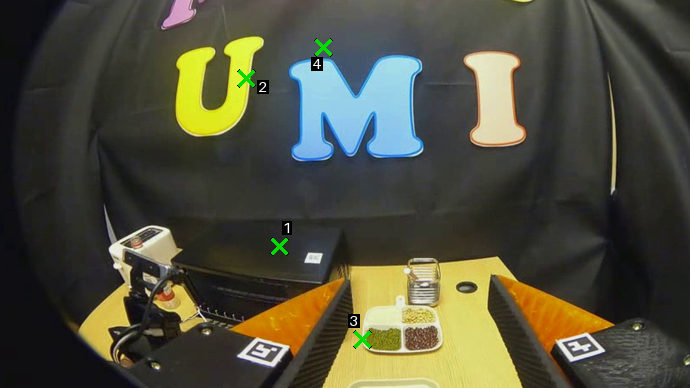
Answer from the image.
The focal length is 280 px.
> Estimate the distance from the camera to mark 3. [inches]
18.9
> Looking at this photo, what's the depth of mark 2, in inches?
26.3
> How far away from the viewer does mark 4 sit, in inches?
24.3
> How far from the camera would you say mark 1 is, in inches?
22.5
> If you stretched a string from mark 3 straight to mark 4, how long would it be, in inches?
30.3
